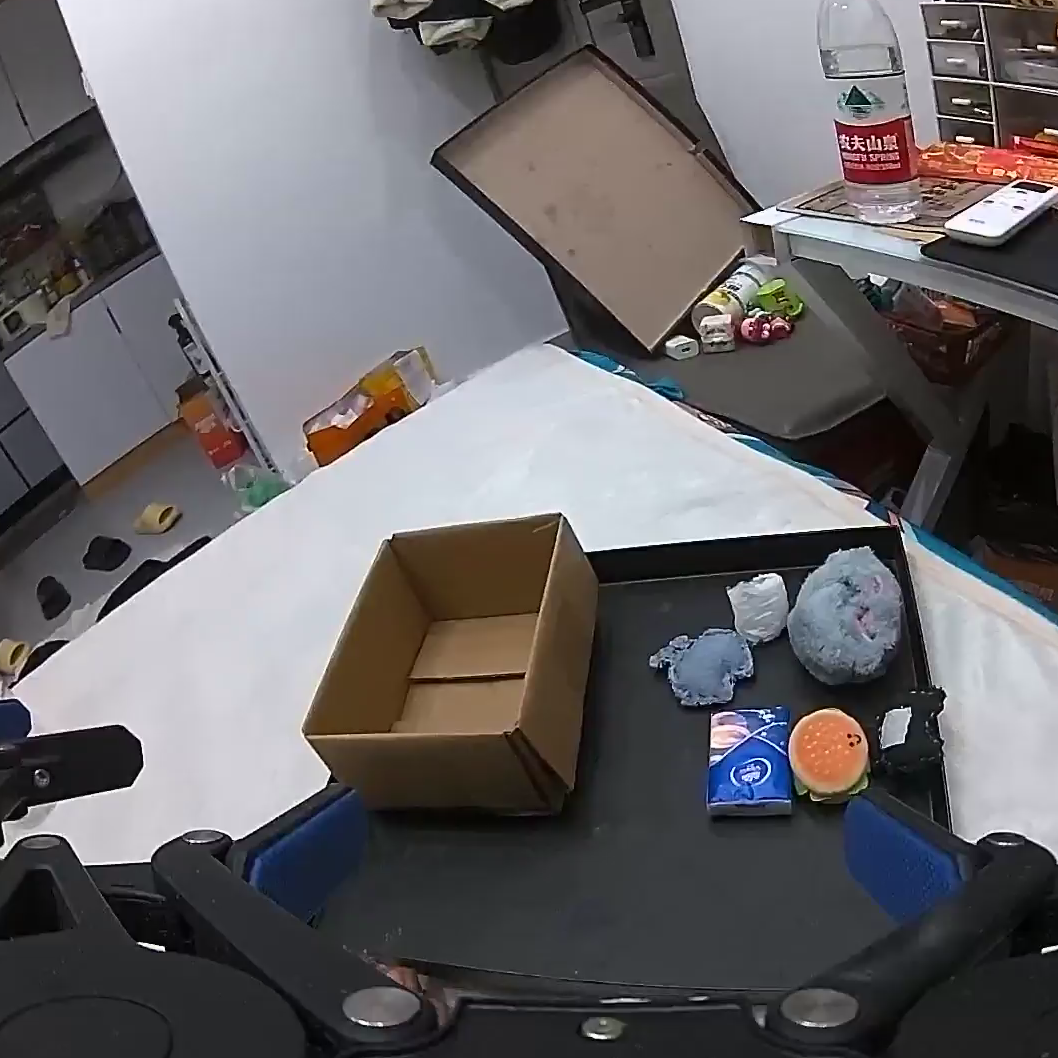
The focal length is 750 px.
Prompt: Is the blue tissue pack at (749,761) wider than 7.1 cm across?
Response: No

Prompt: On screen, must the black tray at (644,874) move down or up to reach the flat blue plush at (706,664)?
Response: Up

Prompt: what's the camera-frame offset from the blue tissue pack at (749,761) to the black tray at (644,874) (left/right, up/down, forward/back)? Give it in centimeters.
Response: 6.4 cm left, 6.7 cm down, 1.2 cm back

